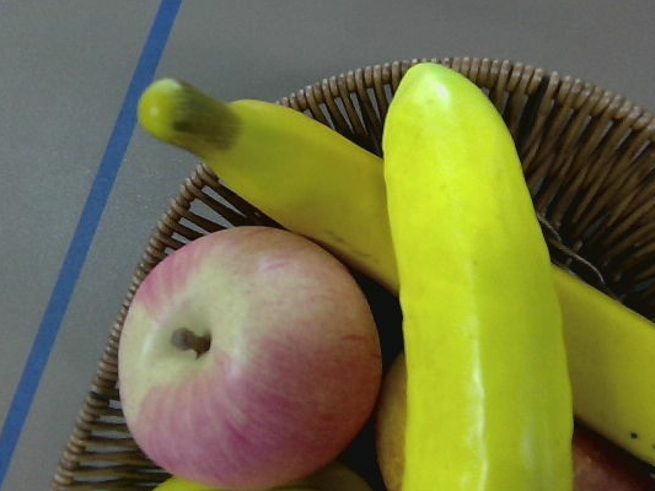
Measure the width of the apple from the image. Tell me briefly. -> Best guess: 0.083 m.
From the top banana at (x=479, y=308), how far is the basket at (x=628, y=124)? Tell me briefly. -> 0.087 m
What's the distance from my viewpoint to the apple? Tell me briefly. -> 0.156 m.
